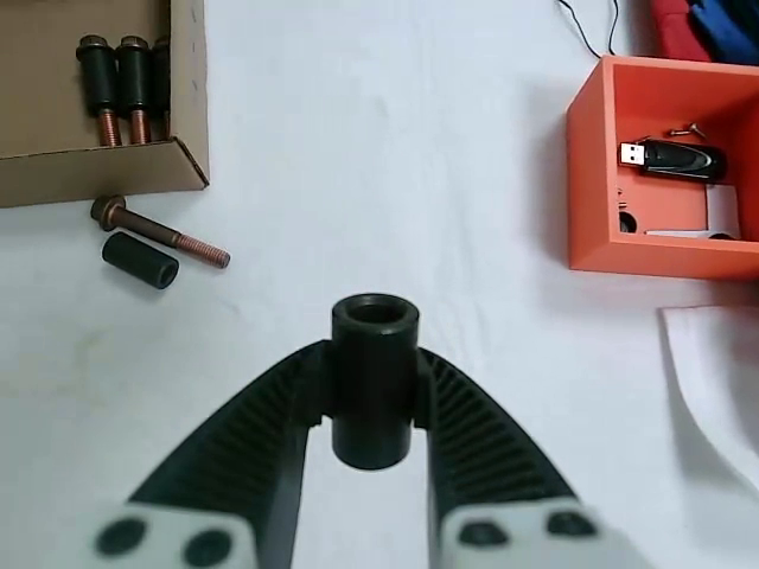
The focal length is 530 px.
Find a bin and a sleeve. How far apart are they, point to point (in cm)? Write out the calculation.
Bin: at (593, 178), depth ≈ 27.5 cm
Sleeve: at (374, 415), depth ≈ 13.2 cm
Difference in the image plane ≈ 13.9 cm
Depth difference = 27.5 - 13.2 = 14.3 cm
Distance = sqrt(difference in the image plane^2 + depth difference^2) = sqrt(13.9^2 + 14.3^2) = 19.9 cm
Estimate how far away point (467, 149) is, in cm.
31.4
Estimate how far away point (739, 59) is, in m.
0.30
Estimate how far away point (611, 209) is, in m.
0.26
